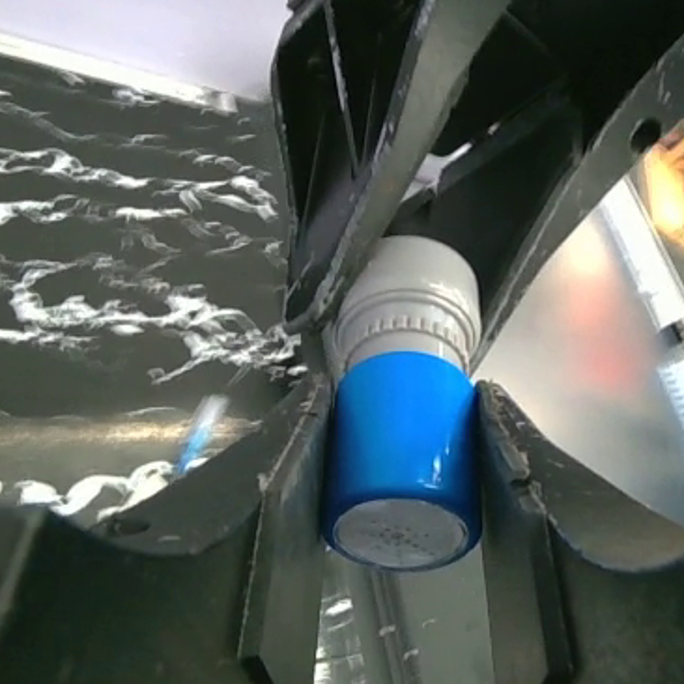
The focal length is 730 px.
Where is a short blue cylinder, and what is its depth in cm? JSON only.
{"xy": [402, 483], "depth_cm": 11.4}
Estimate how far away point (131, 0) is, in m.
0.703
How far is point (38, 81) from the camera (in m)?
0.627
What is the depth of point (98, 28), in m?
0.718
